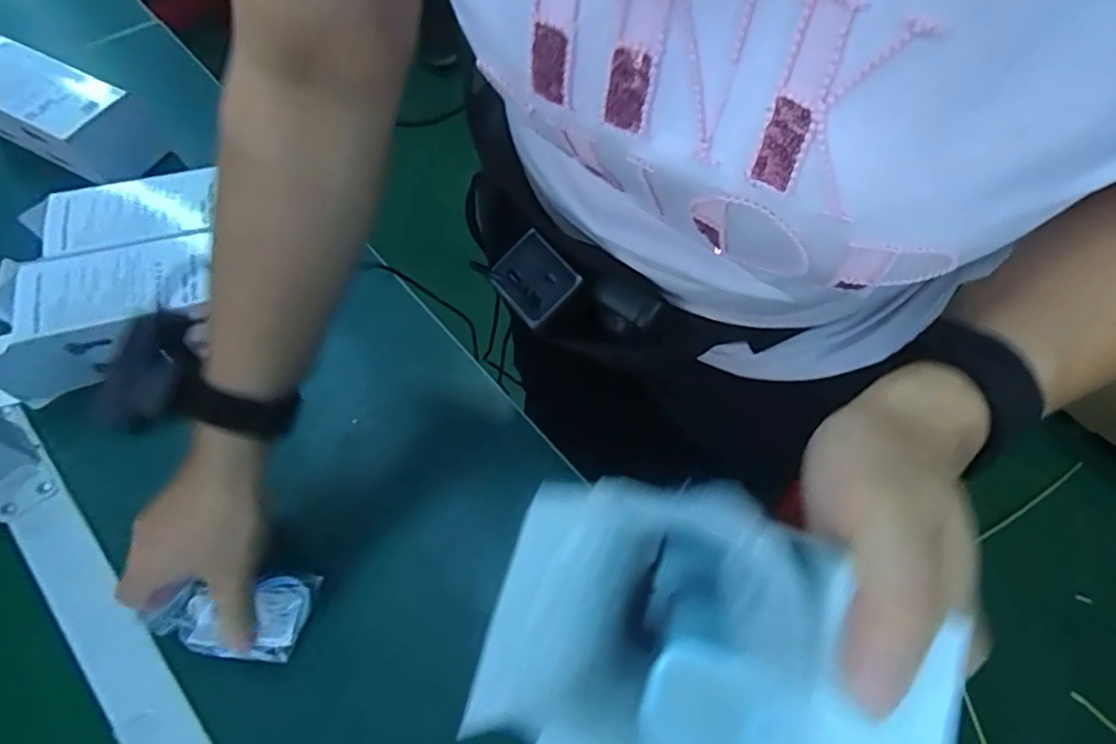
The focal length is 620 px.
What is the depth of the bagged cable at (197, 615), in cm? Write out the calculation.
Endpoints: (142, 617), (310, 616)
Physical size ≈ 11.6 cm
Apparent size = √((310 − 142)² + (617 − 616)²) = 168 px
Depth = focal length × physical size ÷ apparent size = 620 × 11.6 ÷ 168 = 42.8 cm
